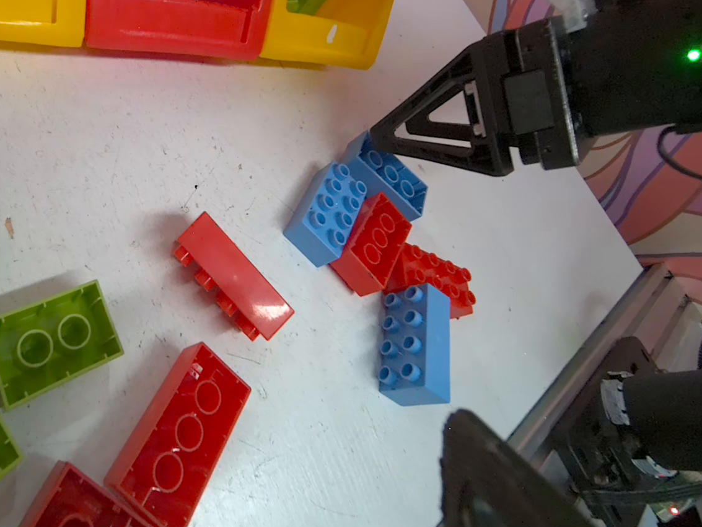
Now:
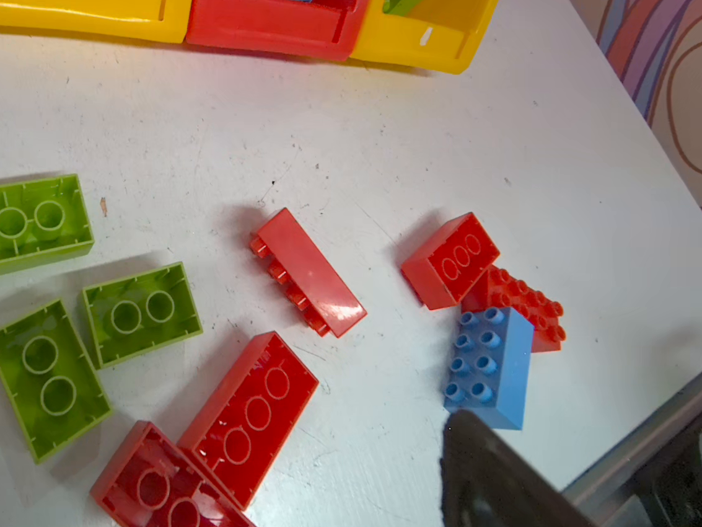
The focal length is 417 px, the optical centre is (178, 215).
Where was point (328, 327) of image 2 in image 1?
[257, 330]
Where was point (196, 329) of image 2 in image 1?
[116, 351]
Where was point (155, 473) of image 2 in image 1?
[77, 520]
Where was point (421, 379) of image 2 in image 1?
[354, 368]
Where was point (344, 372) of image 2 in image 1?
[280, 373]
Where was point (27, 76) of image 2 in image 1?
out of view
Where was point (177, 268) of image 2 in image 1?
[92, 287]
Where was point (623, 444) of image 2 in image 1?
[539, 403]
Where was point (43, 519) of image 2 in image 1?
out of view
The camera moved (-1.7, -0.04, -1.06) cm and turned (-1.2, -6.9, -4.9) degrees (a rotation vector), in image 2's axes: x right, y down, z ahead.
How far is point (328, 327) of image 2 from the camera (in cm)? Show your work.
In image 1: (257, 330)
Lens distortion: small, but non-square pixels can throw off triangulation
Depth ~ 20.8 cm
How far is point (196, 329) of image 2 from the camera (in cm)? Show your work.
In image 1: (116, 351)
Lens distortion: small, but non-square pixels can throw off triangulation
Depth ~ 18.6 cm
